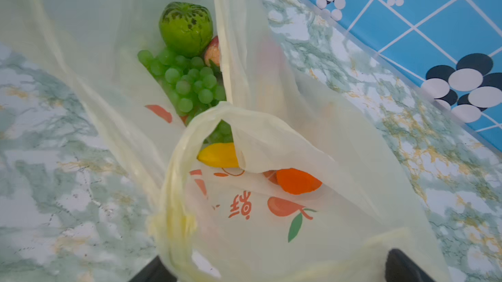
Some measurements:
How far is the bumpy green fruit seen at (186,19) laterally from where the fingertips are?
a) 12.1 centimetres left
b) 12.1 centimetres right
-> a) 12.1 centimetres left
what's the forward distance to the bumpy green fruit seen at (186,19) from the fingertips along the tool axis
a) 41.8 centimetres
b) 27.0 centimetres
c) 64.6 centimetres
d) 17.5 centimetres
-> b) 27.0 centimetres
